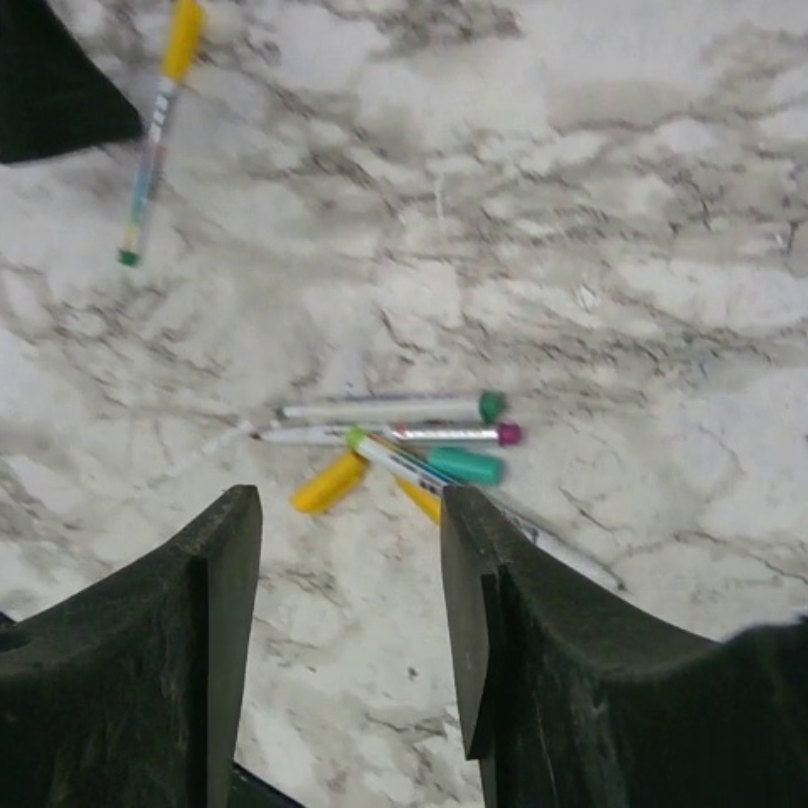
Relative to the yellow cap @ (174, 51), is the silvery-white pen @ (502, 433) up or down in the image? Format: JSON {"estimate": "down"}
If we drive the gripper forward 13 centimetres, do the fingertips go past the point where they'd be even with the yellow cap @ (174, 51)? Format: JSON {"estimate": false}
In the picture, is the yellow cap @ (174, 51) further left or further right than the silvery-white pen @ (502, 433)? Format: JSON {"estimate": "left"}
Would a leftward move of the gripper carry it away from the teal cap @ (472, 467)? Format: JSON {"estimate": true}
